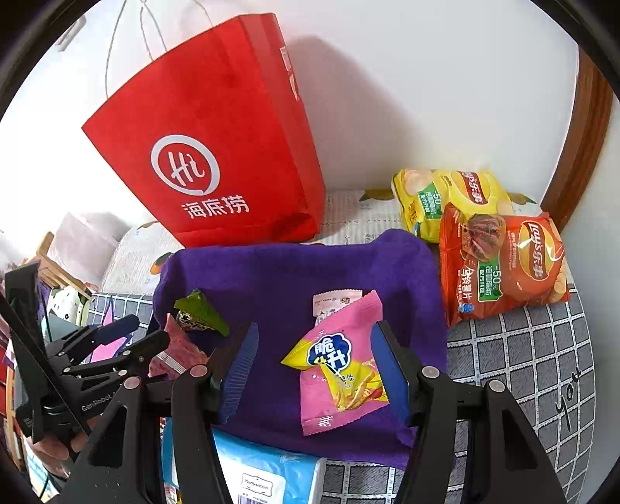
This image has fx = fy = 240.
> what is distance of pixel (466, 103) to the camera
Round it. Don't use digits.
nine inches
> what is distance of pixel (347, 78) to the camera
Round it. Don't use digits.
nine inches
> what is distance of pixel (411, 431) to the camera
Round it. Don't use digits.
six inches
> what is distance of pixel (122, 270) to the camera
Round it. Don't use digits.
fifteen inches
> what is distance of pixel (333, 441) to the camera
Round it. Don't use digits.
seven inches
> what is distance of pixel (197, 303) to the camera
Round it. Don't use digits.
ten inches
